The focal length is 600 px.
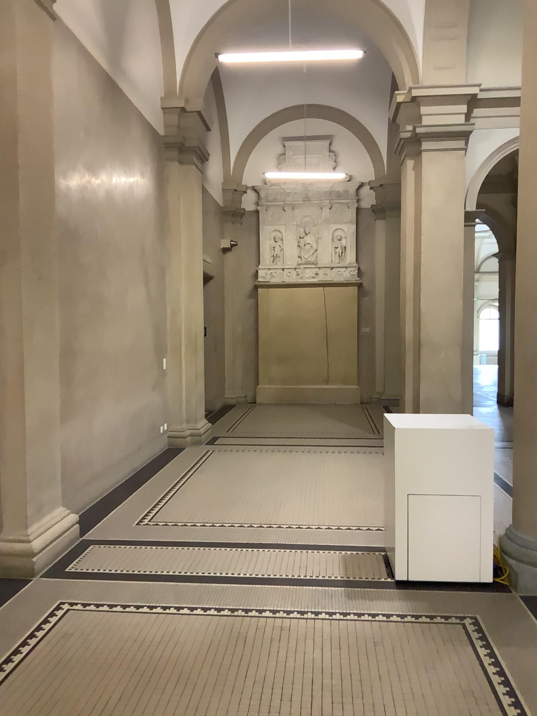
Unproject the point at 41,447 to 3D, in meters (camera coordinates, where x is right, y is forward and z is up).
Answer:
(-1.58, 4.19, -0.68)

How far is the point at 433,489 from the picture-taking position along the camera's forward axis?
3.72m

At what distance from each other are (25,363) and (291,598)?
2.28 metres

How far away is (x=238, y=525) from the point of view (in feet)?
15.9

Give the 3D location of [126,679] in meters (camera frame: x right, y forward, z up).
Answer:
(-0.65, 2.75, -1.52)

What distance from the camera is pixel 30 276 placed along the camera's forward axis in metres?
3.99

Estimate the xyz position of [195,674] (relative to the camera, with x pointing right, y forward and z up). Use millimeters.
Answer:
(-335, 2789, -1515)

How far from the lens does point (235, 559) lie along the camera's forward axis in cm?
418

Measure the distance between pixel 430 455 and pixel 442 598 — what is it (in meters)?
0.84

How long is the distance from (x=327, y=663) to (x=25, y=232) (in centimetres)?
317

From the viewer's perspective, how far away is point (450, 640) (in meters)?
3.07

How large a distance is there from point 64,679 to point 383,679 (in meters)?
1.47

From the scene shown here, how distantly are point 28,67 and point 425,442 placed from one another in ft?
11.9

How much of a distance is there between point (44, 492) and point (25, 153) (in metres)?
2.35

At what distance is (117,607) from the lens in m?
3.48

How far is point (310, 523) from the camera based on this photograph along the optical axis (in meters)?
4.86

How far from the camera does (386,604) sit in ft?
11.4

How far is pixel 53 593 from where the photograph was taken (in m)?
3.66
